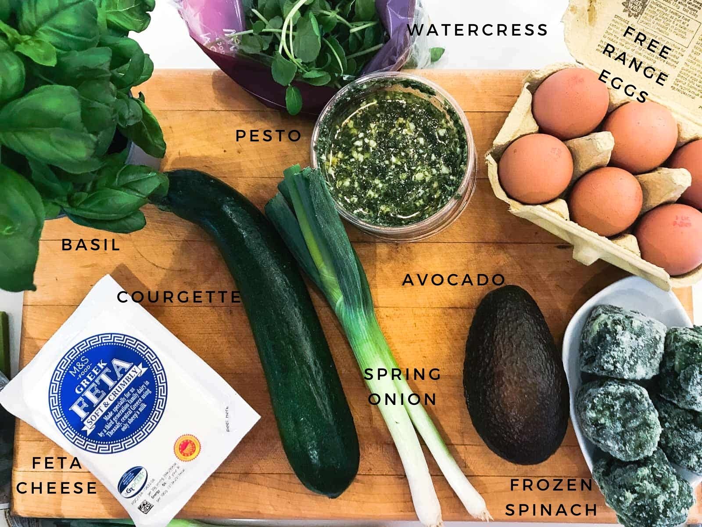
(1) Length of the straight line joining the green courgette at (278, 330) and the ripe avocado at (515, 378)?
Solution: ~13.8 centimeters
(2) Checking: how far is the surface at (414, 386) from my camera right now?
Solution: About 49.5 centimeters.
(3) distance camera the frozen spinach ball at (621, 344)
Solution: 44.3 centimeters.
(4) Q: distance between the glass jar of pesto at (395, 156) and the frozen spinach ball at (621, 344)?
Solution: Close to 16.7 centimeters.
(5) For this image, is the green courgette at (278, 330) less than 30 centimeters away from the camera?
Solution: No.
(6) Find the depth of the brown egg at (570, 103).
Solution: Roughly 44.6 centimeters.
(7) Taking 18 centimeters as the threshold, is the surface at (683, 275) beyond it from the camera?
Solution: Yes.
